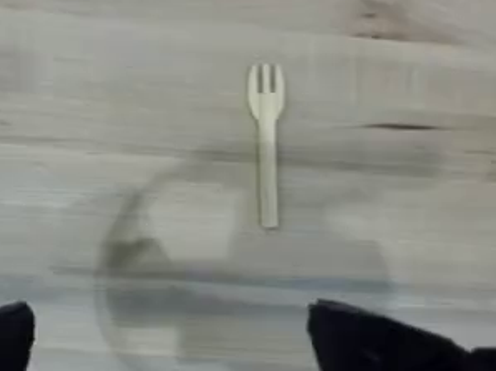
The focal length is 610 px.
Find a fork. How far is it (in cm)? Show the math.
Position in the image: (267, 139)
Edge pixels: (267, 63), (267, 227)
Size in pixels = 227 - 63 = 164 px
True size ≈ 11.3 cm
Depth = focal length * true size / size in pixels = 610 * 11.3 / 164 = 42.0 cm
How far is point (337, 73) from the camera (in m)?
0.42
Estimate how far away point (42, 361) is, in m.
0.45
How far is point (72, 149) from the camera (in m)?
0.43
